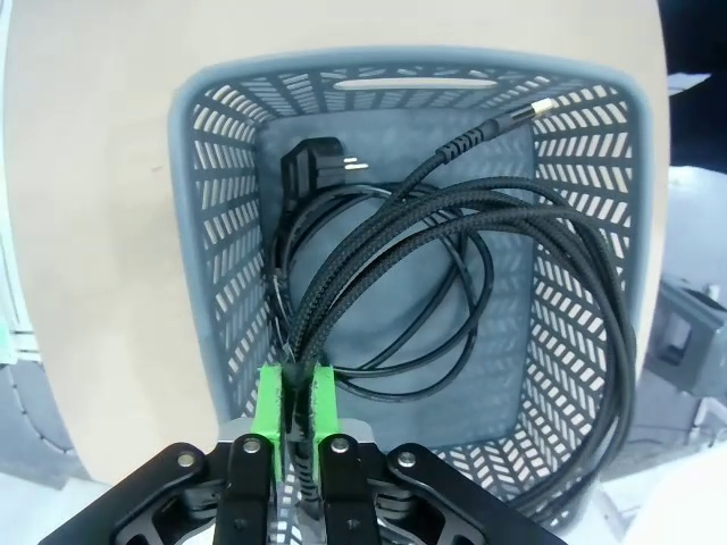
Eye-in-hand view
estimated depth of the point at [468, 346] (millimeters) ... 297
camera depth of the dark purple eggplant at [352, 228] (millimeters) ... Not visible
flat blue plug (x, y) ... Not in frame
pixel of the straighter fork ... No straighter fork in this image
estimated 3D distance, the plug at [312, 170] to the point at [118, 114] (millimeters) ... 166
depth reading for the point at [557, 221] (millimeters) ... 148
